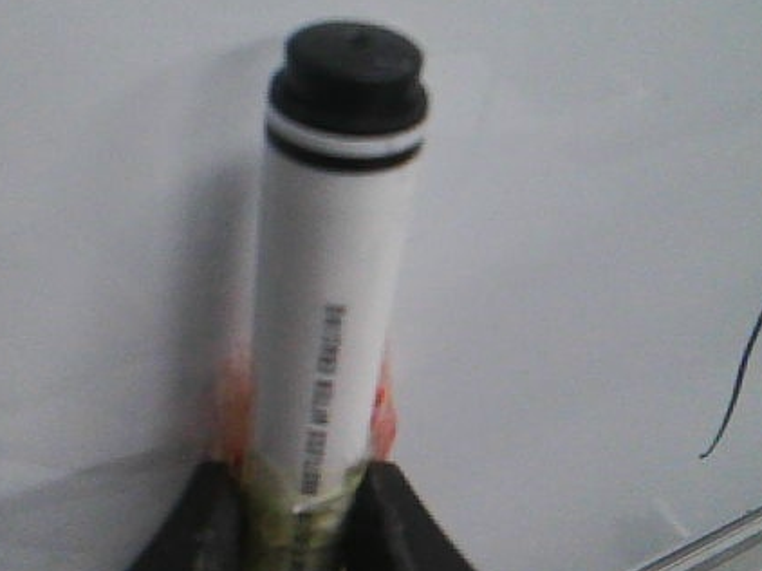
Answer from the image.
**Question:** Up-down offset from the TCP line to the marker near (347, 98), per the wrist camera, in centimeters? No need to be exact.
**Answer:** Up by 6 centimeters.

